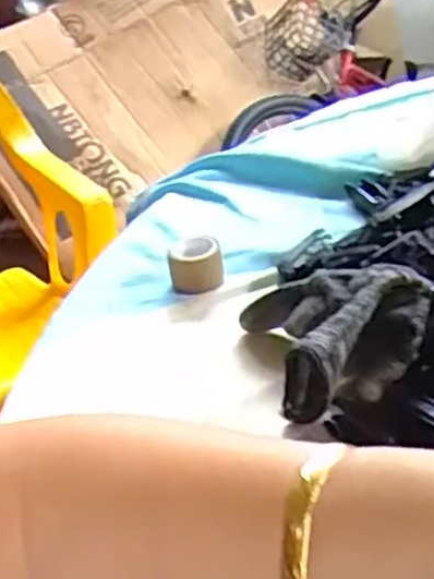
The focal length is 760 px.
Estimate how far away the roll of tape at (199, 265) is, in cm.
48.5
